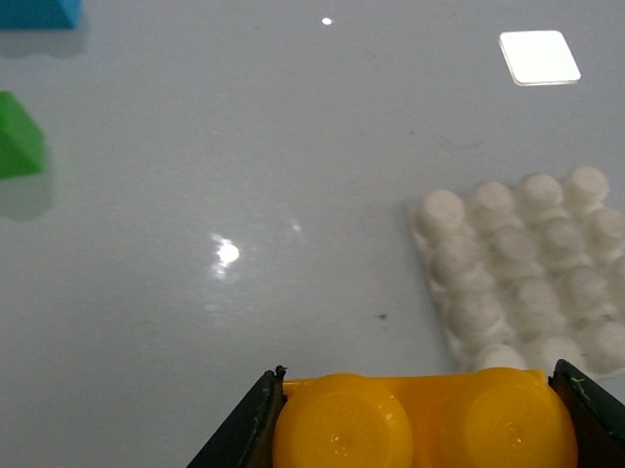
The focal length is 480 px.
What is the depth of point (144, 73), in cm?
35.0
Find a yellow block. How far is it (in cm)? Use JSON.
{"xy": [423, 450], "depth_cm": 9.2}
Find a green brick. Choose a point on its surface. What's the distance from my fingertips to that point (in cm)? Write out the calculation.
Where the fingertips would meet: at (402, 364), depth ≈ 10.2 cm
Green brick: at (4, 138), depth ≈ 26.0 cm
Ahead = object depth − fingertip depth = 26.0 − 10.2 = 15.8 cm
Right of the fingertips ≈ -20.5 cm
Down from the fingertips ≈ -9.1 cm
Distance = √(ahead² + right² + down²) = √(15.8² + (-20.5)² + (-9.1)²) = 27.4 cm
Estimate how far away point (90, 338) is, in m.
0.257
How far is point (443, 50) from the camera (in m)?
0.386
